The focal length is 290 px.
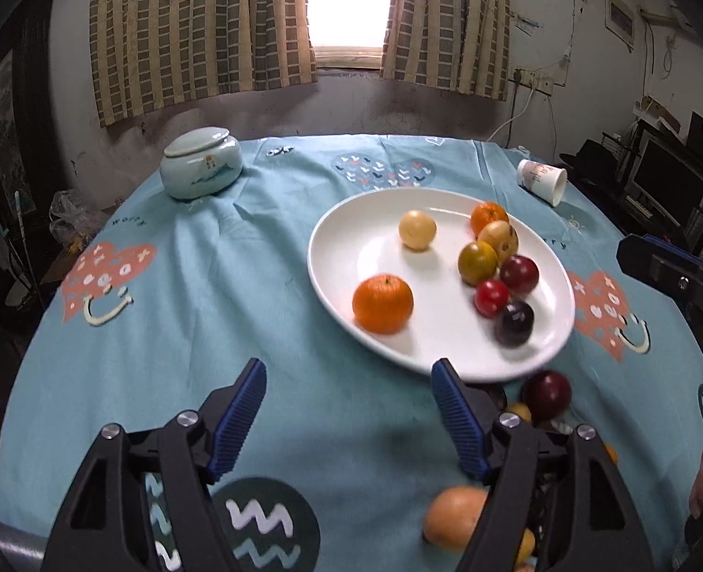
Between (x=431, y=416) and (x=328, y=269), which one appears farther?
(x=328, y=269)

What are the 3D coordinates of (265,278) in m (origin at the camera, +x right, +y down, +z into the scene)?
(-0.080, -0.007, 0.260)

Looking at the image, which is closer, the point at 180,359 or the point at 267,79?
the point at 180,359

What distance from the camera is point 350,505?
5.31 inches

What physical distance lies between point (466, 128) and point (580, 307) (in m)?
0.985

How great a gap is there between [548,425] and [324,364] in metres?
0.172

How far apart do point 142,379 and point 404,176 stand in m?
0.431

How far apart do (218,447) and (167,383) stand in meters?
0.157

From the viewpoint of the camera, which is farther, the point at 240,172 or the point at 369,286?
the point at 240,172

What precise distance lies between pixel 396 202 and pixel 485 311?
0.173 meters

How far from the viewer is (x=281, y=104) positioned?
860mm

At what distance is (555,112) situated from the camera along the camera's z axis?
2.817 ft

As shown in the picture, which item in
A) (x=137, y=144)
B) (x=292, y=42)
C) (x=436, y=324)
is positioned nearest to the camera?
(x=436, y=324)

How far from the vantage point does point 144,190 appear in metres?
0.395

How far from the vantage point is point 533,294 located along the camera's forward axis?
24.8cm

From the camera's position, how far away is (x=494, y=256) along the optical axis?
239mm

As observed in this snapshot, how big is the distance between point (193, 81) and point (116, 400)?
3.097 ft

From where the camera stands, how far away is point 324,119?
921mm

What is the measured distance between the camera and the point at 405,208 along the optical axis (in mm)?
331

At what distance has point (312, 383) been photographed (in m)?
0.192

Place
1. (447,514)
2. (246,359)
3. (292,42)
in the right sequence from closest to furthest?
(447,514)
(246,359)
(292,42)

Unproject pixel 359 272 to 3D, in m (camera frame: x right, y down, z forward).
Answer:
(0.008, -0.013, 0.265)

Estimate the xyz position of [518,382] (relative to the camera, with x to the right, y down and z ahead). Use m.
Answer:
(0.131, 0.075, 0.188)
